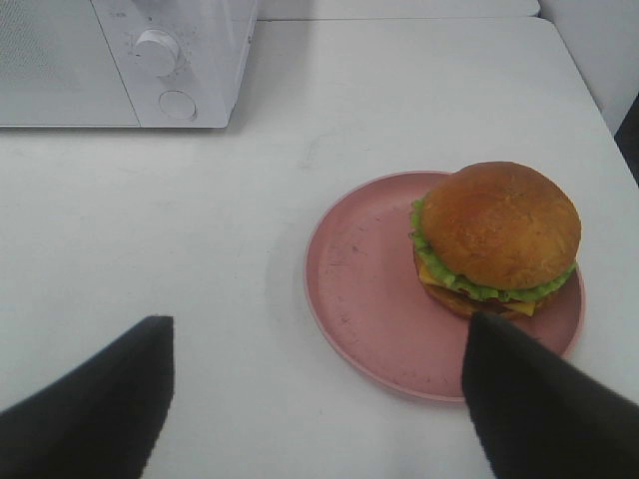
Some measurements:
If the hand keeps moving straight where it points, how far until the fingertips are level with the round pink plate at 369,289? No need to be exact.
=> 25 centimetres
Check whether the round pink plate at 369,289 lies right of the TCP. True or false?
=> True
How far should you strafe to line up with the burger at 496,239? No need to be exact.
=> Right 12 centimetres
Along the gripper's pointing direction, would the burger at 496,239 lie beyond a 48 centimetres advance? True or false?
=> False
